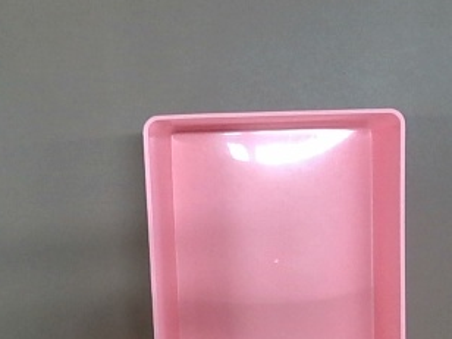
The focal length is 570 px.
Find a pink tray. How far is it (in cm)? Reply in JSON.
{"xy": [275, 207], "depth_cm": 62.4}
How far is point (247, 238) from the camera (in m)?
0.628
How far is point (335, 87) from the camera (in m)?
0.612
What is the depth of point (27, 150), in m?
0.620
